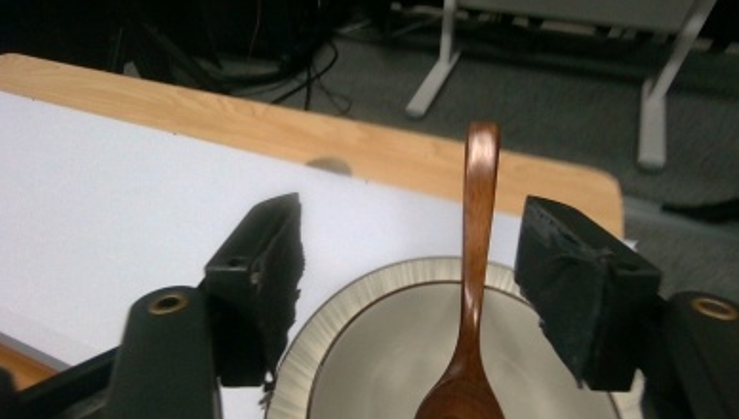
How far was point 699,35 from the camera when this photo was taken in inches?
67.76

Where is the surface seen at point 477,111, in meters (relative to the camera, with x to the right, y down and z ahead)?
(0.385, -0.350, 1.476)

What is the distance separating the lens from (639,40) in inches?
70.47

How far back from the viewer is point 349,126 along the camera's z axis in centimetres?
43.4

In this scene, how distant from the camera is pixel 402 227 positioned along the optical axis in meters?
0.312

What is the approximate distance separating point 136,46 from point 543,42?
1.626 meters

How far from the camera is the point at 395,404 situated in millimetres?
188

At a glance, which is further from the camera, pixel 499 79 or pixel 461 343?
pixel 499 79

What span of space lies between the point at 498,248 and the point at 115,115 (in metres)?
0.436

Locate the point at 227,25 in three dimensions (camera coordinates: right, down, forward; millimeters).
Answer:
(-493, -640, 1429)

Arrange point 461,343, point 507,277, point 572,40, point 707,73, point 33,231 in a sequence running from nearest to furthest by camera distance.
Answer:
point 461,343 → point 507,277 → point 33,231 → point 707,73 → point 572,40

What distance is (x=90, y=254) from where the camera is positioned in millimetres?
305

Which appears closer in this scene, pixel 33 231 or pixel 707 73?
pixel 33 231

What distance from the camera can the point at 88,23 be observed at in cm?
132.0

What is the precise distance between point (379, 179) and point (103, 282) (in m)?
0.229

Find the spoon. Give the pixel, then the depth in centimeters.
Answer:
[475,294], 18.3 centimeters

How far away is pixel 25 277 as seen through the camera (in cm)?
29.3

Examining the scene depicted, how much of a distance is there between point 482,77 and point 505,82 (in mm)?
92
